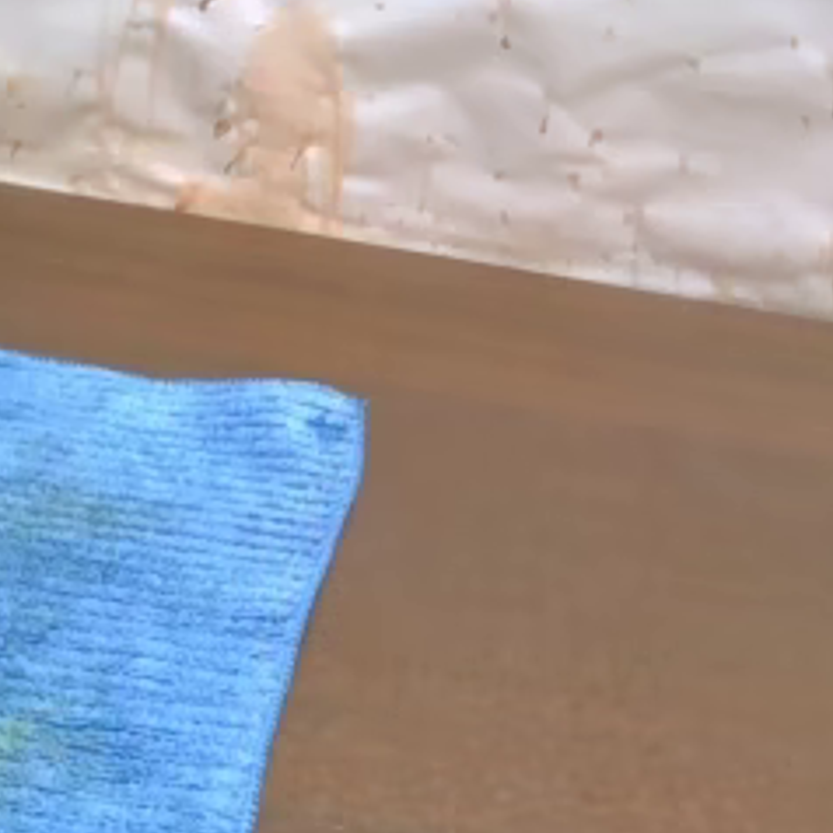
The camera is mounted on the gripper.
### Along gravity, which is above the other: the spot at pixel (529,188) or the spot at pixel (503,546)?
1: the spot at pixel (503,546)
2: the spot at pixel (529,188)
2

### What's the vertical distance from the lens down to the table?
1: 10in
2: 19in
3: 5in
1

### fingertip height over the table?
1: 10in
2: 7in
2

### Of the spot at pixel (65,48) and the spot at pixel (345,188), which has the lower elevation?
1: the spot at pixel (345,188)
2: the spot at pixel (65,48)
1

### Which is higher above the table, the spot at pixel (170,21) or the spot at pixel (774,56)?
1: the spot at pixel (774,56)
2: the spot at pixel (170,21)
1

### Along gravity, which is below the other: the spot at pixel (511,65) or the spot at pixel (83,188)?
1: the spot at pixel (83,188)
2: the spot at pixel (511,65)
1

